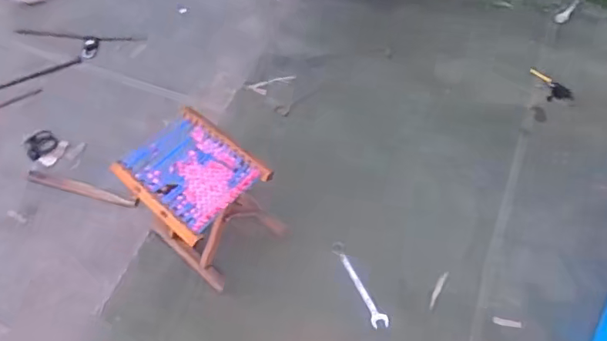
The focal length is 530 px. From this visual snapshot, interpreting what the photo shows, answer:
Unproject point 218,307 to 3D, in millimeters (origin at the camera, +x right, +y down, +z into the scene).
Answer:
(-210, 338, 1321)

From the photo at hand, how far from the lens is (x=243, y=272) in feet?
4.43

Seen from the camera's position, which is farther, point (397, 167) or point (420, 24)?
point (420, 24)

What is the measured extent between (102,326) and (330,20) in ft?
3.79

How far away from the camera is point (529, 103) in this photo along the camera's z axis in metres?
1.52

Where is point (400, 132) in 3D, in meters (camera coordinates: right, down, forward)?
(0.281, -0.112, 1.528)

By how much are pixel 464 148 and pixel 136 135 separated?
975 mm

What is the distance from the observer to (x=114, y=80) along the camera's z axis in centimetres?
173.7

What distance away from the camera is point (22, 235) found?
1499 millimetres

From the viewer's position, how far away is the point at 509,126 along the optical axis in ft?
4.87

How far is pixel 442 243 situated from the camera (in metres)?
1.34

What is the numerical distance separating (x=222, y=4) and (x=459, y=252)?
3.891ft

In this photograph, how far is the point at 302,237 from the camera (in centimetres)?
136.9

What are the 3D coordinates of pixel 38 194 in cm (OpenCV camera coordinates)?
(-77.3, 6.9, 156.1)

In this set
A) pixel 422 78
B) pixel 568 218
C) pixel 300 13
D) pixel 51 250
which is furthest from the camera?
pixel 300 13

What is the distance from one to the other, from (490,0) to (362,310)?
3.759ft

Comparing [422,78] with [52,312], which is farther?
[422,78]

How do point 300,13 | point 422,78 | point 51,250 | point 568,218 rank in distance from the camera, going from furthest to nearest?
point 300,13
point 422,78
point 51,250
point 568,218

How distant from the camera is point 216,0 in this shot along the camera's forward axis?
6.205 feet

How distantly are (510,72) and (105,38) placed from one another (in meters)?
1.37

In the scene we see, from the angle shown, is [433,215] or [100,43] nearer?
[433,215]

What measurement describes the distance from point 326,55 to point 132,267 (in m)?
0.86

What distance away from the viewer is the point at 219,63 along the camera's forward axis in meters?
1.75
